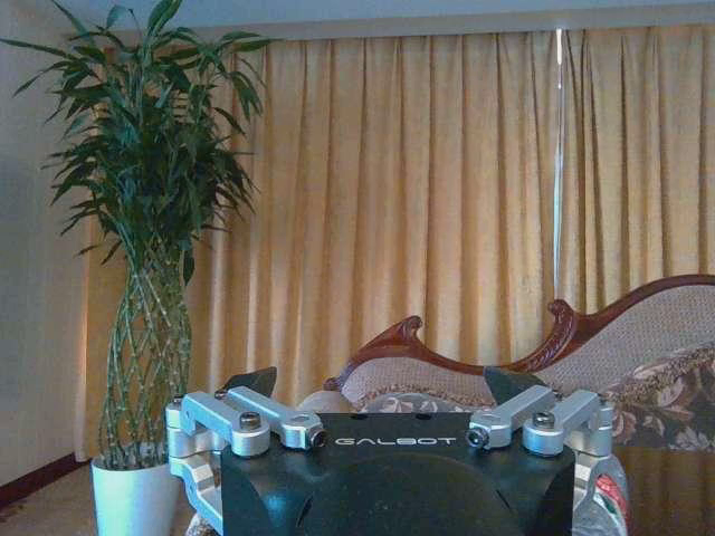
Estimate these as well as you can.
Can you tell how far pixel column 599, row 107 is from the camera? In centimetres, please. A rough figure will do. Say it as you would aloud.
two hundred eighteen centimetres
Now determine: the bottle at column 603, row 503 or pixel column 257, row 168, which is farther from the camera?
pixel column 257, row 168
is pixel column 20, row 419 behind pixel column 152, row 229 depth-wise
(yes/no)
yes
Range to pixel column 303, row 116? In centimetres, please. A rough figure will do. Say it as you would aloud.
two hundred thirty-one centimetres
Depth reading at pixel column 223, row 278? In centimetres, please. A rough figure will do. Say it as you would aloud.
two hundred thirty centimetres
What's the depth of pixel column 226, row 250 in this frame? In centimetres, please. A rough figure will do. Say it as you would aloud.
two hundred thirty-one centimetres
